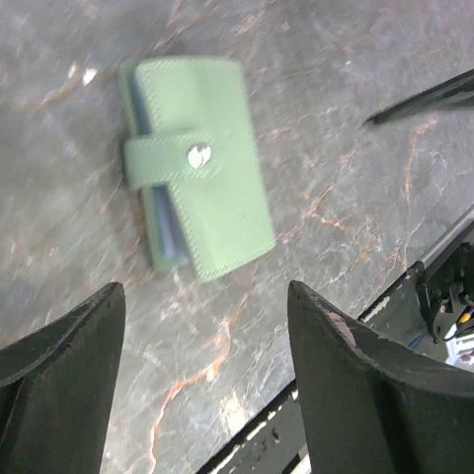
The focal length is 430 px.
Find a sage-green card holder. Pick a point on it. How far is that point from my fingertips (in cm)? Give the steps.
Where the fingertips would meet: pixel (204, 291), depth ≈ 14.9 cm
Sage-green card holder: pixel (193, 172), depth ≈ 19.7 cm
Ahead = object depth - fingertip depth = 19.7 - 14.9 = 4.8 cm
Right of the fingertips ≈ -0.6 cm
Down from the fingertips ≈ -4.9 cm
Total distance = √(ahead² + right² + down²) = √(4.8² + (-0.6)² + (-4.9)²) = 6.9 cm
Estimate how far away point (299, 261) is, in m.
0.294
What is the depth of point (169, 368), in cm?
22.0
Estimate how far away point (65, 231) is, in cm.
18.7
